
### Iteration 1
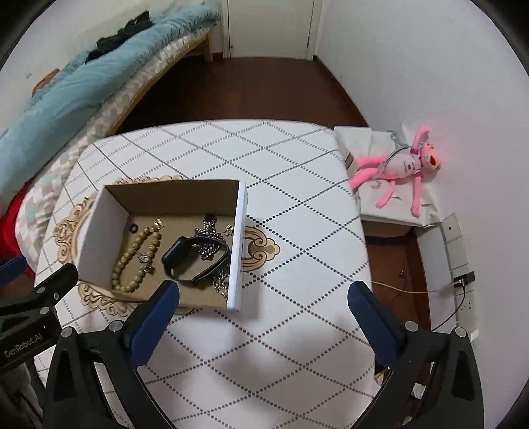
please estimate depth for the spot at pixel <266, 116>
105.2 cm or so.
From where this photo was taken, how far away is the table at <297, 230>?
That's 24.9 cm.
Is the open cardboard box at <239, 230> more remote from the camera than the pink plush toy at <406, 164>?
no
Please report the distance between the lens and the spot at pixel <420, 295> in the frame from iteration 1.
58.0 cm from the camera.
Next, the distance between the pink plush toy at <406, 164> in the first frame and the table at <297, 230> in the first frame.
Estimated: 57.5 cm.

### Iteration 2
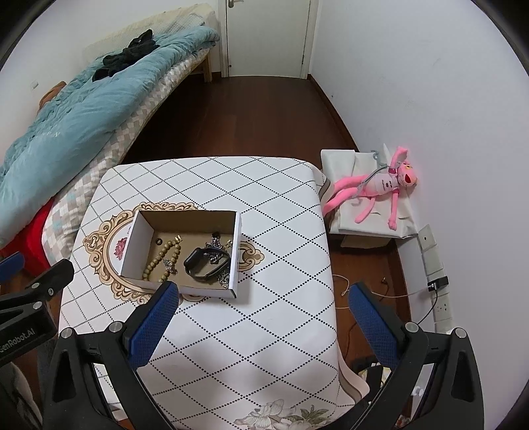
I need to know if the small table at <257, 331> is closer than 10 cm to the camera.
no
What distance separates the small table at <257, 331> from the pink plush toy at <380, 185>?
I'd say 68.9 cm.
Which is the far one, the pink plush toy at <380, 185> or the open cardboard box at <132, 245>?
My answer is the pink plush toy.
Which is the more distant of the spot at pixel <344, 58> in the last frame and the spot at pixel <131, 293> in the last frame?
The spot at pixel <344, 58> in the last frame lies farther out.
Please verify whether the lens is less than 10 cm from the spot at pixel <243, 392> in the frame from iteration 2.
no
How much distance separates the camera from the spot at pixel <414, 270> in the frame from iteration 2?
About 62.0 cm from the camera.
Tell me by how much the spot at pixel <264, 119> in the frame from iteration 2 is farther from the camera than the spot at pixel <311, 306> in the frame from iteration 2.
The spot at pixel <264, 119> in the frame from iteration 2 is 101.2 cm farther back.
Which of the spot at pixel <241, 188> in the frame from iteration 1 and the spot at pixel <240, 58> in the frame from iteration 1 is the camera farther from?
Probably the spot at pixel <240, 58> in the frame from iteration 1.
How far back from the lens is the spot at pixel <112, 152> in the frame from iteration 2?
Its depth is about 49.8 cm.
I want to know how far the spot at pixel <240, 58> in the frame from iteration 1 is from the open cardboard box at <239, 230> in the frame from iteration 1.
Just about 219.2 cm.
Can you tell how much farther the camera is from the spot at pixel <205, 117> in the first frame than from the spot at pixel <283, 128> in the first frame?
By about 70.0 cm.
